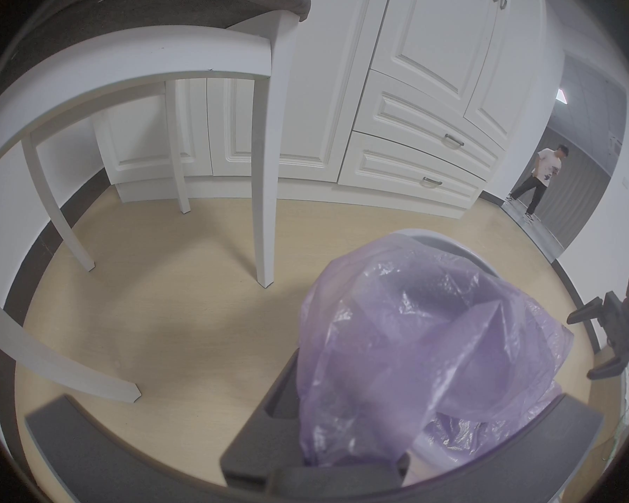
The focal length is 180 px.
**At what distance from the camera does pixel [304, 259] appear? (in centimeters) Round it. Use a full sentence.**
The range from the camera to pixel [304, 259] is 45 cm.

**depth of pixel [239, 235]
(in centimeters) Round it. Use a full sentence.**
The range from the camera to pixel [239, 235] is 46 cm.

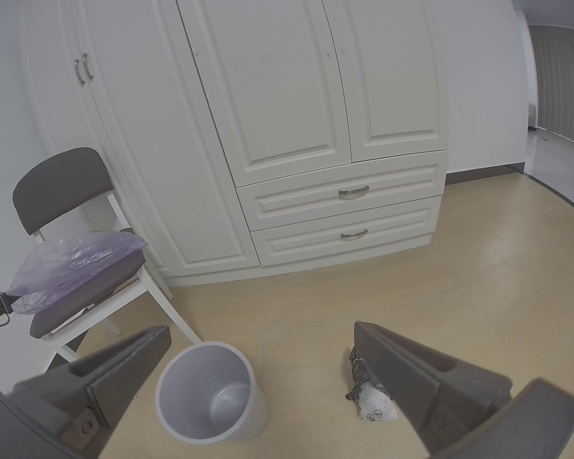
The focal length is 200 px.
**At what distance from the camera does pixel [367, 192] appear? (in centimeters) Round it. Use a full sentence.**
The range from the camera to pixel [367, 192] is 70 cm.

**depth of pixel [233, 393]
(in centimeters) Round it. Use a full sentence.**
The range from the camera to pixel [233, 393] is 48 cm.

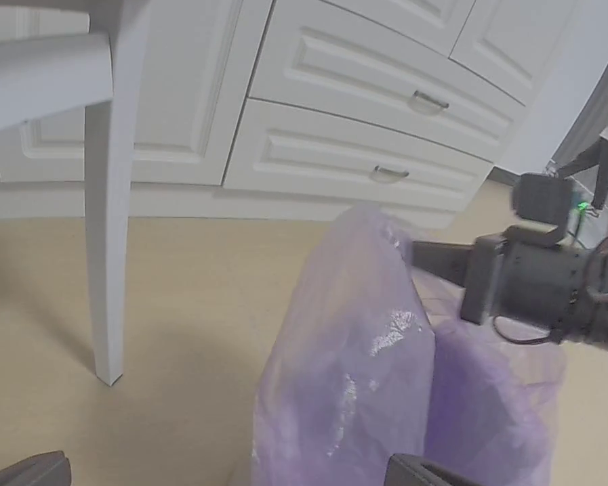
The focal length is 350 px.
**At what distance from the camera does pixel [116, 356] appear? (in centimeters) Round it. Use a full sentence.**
The range from the camera to pixel [116, 356] is 34 cm.

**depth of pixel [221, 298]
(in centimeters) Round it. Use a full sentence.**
The range from the camera to pixel [221, 298] is 56 cm.

